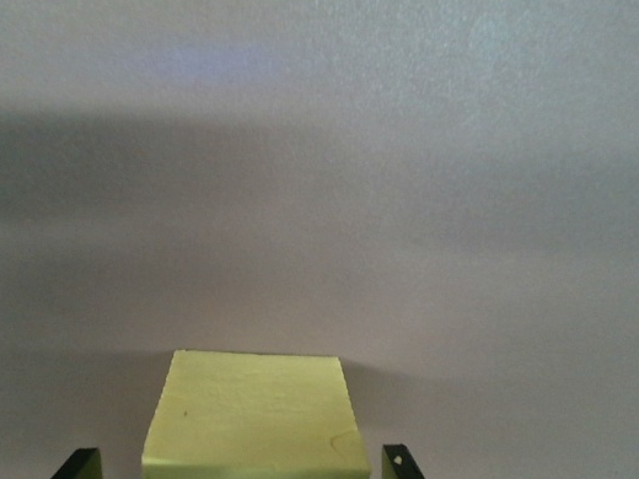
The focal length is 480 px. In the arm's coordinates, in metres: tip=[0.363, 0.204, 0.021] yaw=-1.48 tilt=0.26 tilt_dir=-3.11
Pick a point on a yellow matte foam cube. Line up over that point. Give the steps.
Yellow matte foam cube: at (256, 468)
Going straight down, the gripper lands at: (243, 452)
Error right in the image ≈ 0.006 m
Error up in the image ≈ 0.021 m (as if seen from straight overhead; perspective puts the point's pixel below the landing spot)
Image right, in the arm's axes = (cos(yaw), sin(yaw)) = (cos(-1.48), sin(-1.48)) = (0.091, -0.996)
Image up, in the arm's axes = (-sin(yaw), cos(yaw)) = (0.996, 0.091)
Move = error right × image right + error up × image up = 0.006 × (0.091, -0.996) + 0.021 × (0.996, 0.091) = (0.021, -0.004) m
New position = tip + move = (0.363, 0.204) + (0.021, -0.004) = (0.384, 0.200) m
Length of the move = √(0.021² + (-0.004)²) = 0.021 m
Already lined up (within 0.02 m)? 0.021 ≥ 0.02, so no
